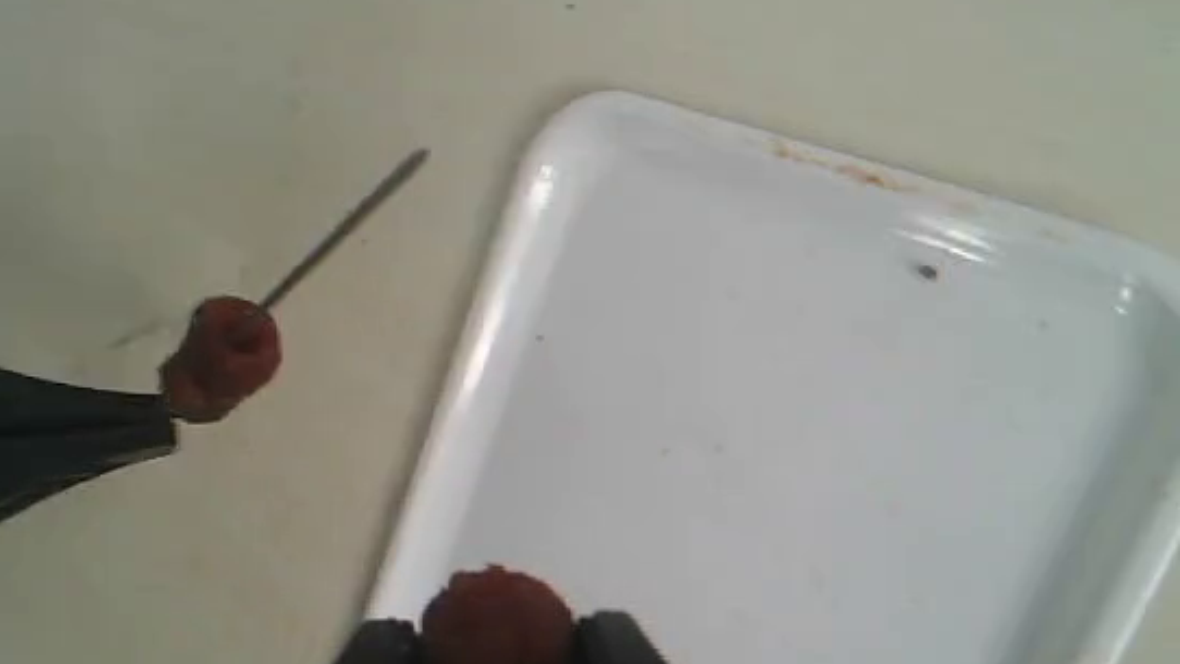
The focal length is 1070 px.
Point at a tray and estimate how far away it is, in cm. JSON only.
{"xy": [824, 412], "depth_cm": 26.7}
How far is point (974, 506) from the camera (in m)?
0.243
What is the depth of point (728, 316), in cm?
28.7
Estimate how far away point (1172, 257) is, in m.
0.222
